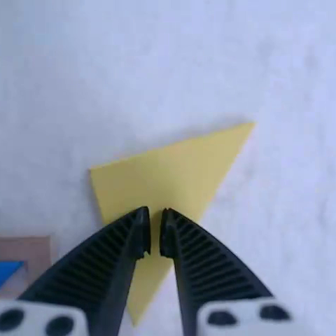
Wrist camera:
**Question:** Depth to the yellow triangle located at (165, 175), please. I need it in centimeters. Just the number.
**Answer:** 15

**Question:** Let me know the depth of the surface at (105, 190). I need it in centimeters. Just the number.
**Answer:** 15

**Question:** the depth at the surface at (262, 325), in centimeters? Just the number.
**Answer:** 8

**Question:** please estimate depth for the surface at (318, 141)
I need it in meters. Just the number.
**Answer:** 0.15

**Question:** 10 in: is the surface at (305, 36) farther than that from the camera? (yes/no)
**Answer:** no

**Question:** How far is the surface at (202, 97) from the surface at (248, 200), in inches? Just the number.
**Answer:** 2

